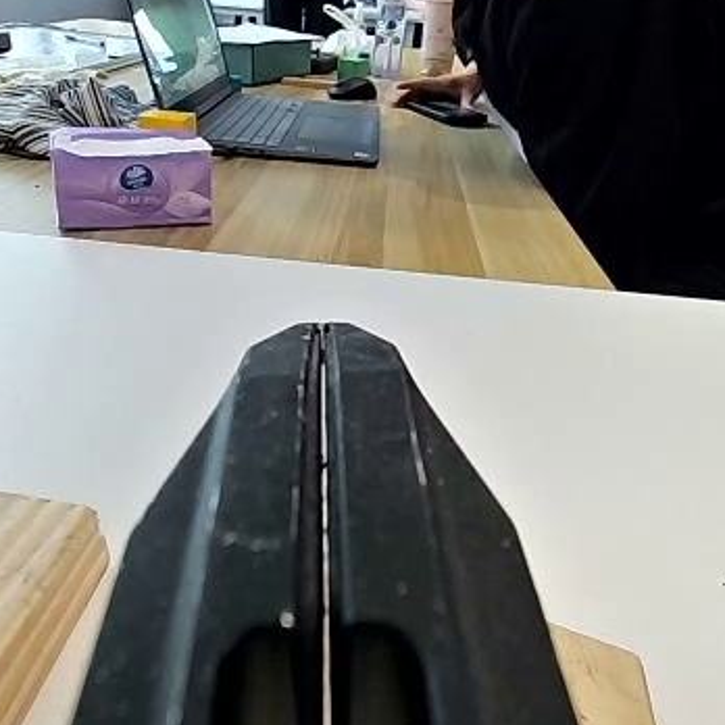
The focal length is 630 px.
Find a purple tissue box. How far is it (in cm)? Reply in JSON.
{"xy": [121, 178], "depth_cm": 50.2}
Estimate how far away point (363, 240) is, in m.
0.546
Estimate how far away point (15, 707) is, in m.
0.163
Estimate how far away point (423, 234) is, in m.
0.570
